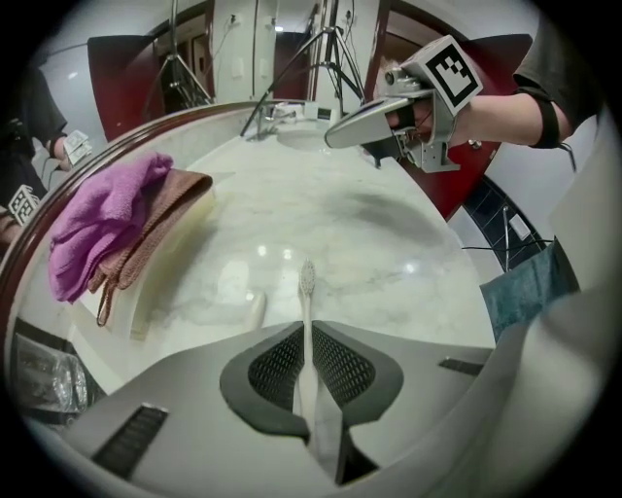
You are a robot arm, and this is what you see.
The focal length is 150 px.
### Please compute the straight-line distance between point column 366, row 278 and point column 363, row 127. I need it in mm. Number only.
163

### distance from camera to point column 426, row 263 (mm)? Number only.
166

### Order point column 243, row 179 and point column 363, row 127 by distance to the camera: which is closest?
point column 363, row 127

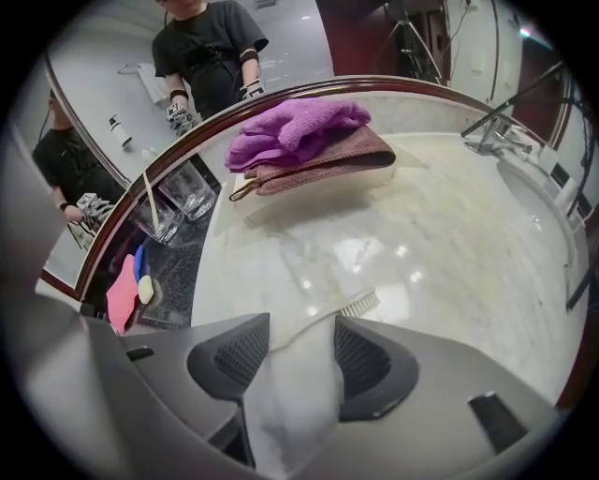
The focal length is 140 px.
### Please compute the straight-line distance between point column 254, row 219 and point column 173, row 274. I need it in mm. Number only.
165

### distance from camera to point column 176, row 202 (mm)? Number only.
210

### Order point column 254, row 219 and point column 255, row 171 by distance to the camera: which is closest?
point column 255, row 171

